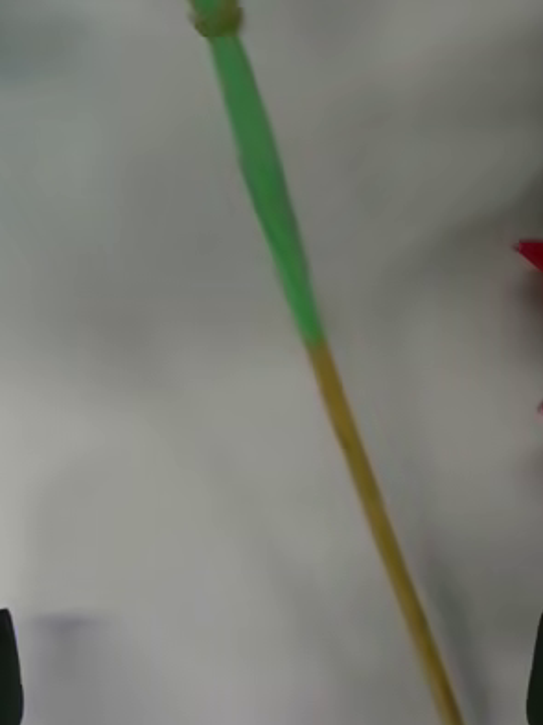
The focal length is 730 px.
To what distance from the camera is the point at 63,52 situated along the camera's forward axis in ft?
0.396

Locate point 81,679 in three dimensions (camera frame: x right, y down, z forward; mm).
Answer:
(-31, 51, 125)

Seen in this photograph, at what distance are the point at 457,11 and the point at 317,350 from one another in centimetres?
6.4

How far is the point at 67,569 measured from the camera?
124mm

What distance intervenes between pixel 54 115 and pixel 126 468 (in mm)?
62

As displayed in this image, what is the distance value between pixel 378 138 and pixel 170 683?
97mm

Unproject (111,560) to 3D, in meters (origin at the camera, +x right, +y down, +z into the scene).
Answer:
(-0.026, 0.032, 0.124)

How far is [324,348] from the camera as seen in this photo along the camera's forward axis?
0.122m

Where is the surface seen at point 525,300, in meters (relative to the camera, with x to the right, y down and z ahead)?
(0.043, -0.011, 0.121)

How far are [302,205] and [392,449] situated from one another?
0.144ft

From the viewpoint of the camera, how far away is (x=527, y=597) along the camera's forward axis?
0.404 feet

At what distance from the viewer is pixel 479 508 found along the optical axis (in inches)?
4.83

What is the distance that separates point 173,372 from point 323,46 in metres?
0.062

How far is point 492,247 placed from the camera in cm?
12.1

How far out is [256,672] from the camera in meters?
0.124

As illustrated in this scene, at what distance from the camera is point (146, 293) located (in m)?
0.122

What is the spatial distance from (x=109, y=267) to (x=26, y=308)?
0.016m

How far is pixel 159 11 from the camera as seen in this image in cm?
12.0
